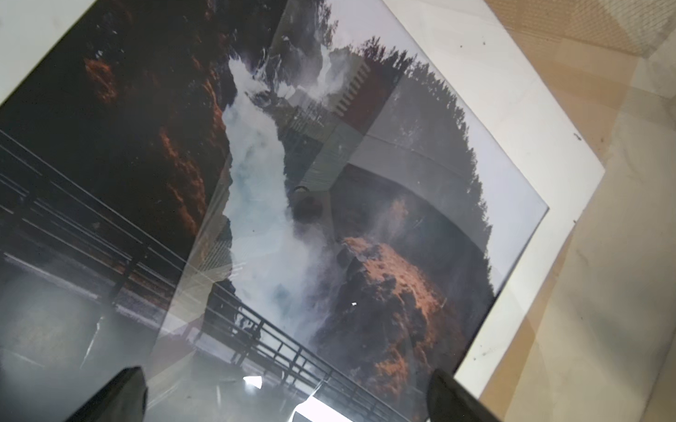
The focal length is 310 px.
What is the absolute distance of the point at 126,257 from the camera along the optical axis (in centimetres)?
12.1

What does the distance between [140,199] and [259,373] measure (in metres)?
0.098

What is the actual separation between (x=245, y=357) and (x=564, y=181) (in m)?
0.233

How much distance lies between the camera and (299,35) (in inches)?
5.93

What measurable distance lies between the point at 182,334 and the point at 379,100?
0.150 m

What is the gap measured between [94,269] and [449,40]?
21.5 centimetres

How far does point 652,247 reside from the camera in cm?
29.4

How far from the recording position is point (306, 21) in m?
0.152

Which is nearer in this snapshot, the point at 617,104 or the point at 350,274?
the point at 350,274

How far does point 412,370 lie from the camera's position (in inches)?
7.63

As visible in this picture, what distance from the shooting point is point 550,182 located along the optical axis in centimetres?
23.5

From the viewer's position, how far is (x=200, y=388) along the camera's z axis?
14.0 cm

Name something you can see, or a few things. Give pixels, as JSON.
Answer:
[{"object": "clear sheet", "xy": [362, 143]}]

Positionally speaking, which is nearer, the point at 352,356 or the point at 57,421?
the point at 57,421

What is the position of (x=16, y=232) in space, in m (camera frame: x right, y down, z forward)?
(-0.127, 0.008, 0.102)

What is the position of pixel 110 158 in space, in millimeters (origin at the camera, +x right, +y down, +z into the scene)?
(-96, -21, 116)

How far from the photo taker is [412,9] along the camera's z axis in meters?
0.179

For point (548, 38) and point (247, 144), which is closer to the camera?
point (247, 144)
